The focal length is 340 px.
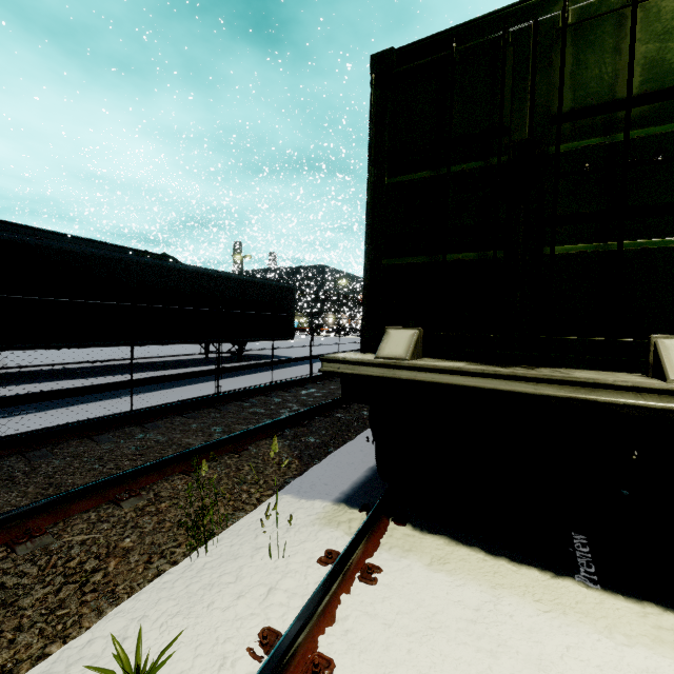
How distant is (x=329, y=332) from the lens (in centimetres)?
6375

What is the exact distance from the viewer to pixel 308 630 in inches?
65.7

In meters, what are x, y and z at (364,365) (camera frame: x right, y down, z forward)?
(0.22, 0.22, 2.61)

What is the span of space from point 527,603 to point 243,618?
169 cm

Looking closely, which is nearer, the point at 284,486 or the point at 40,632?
the point at 40,632

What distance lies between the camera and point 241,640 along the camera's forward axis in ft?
5.74

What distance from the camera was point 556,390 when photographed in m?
2.00

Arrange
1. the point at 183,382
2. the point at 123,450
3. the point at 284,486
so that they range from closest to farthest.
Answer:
the point at 284,486 → the point at 123,450 → the point at 183,382

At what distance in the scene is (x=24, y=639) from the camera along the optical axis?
187 cm

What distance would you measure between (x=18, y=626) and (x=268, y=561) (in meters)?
1.41

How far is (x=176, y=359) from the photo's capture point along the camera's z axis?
48.3ft

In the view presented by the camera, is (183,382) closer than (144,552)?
No

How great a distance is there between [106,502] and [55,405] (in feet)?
23.0

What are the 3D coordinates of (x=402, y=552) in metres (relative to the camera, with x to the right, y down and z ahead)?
(0.49, 1.59, 2.48)

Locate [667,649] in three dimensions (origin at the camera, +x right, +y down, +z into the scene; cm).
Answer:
(176, 166, 179)

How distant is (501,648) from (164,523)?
2.61 meters

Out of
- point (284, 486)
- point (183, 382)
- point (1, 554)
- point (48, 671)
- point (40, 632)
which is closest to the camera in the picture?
point (48, 671)

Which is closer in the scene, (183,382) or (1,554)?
(1,554)

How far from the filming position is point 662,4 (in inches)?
82.8

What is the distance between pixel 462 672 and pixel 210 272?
43.1 ft

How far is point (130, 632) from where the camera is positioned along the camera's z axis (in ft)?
6.14

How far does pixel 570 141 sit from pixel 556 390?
1761mm

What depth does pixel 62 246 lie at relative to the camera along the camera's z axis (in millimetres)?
8898
